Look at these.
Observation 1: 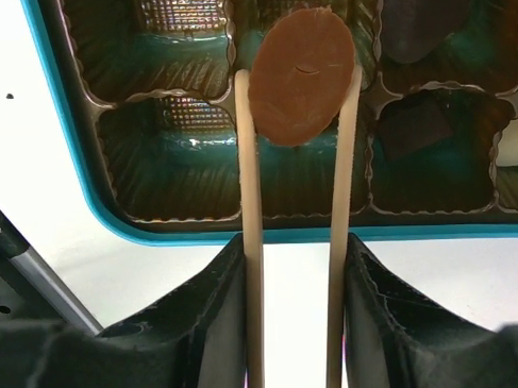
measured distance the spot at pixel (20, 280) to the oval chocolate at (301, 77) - 20.9 cm
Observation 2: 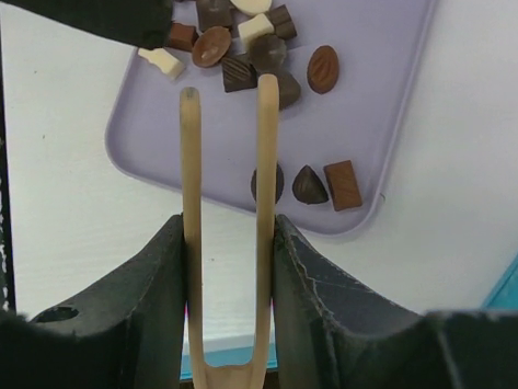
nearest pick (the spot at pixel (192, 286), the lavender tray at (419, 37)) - the spot at pixel (192, 286)
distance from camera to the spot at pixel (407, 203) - 35.7 cm
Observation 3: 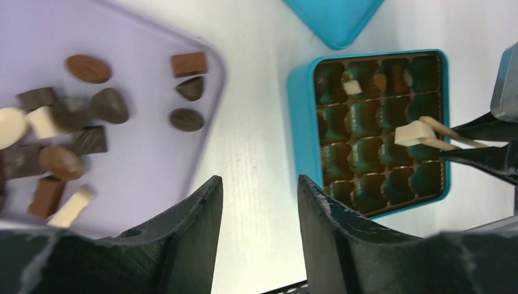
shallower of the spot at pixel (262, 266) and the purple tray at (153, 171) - the purple tray at (153, 171)
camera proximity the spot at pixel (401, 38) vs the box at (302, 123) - the box at (302, 123)
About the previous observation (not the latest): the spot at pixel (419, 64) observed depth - 36.4 cm
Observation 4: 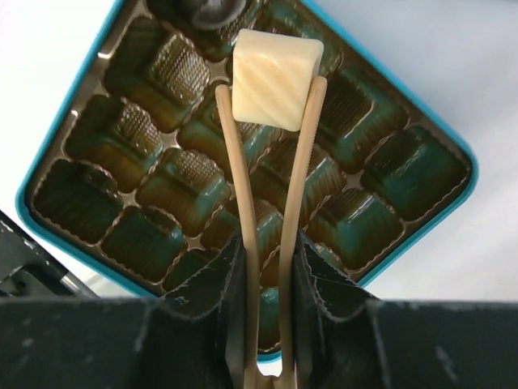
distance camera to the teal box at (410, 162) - 18.0 cm
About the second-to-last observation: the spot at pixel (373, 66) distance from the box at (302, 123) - 10.2 cm
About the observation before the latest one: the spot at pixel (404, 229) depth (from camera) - 38.9 cm
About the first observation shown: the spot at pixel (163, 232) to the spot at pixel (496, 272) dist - 17.5 cm
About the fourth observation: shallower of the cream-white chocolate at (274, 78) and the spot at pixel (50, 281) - the cream-white chocolate at (274, 78)
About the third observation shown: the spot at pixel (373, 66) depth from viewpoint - 29.0 cm
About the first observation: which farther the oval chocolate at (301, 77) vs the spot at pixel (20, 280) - the spot at pixel (20, 280)
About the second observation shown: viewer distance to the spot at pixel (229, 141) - 37.5 cm
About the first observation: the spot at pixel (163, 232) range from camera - 16.0 cm
